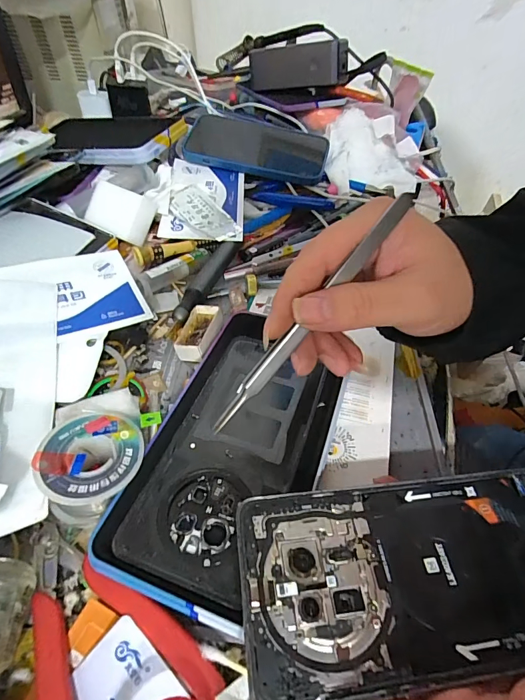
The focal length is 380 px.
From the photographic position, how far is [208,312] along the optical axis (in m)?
0.312

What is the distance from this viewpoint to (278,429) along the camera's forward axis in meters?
0.234

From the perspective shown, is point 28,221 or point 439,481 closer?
point 439,481

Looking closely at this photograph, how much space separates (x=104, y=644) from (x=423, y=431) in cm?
20.9

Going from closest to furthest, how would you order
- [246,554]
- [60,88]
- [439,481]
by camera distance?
[246,554] → [439,481] → [60,88]

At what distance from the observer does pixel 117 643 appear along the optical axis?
17.3 cm

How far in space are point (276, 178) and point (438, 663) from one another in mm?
427

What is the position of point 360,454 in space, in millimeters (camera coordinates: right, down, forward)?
(59, 62, 233)

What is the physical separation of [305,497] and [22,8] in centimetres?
68.0

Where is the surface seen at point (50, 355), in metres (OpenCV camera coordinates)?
(-0.145, 0.003, 0.262)

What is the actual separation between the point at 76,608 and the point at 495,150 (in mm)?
1192

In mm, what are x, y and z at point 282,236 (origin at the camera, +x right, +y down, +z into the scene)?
(21, -120, 396)

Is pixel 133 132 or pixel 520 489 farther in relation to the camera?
pixel 133 132

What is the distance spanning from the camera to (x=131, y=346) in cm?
29.8

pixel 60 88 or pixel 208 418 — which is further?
pixel 60 88

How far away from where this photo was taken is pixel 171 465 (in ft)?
0.711

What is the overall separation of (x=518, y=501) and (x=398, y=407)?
91 mm

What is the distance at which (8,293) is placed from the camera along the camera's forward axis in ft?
0.902

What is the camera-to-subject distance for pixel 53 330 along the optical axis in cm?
27.0

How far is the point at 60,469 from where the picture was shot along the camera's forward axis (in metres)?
0.199

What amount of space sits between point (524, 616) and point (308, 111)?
1.823 feet

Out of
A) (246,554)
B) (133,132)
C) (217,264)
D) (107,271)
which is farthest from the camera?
(133,132)

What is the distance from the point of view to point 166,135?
413mm
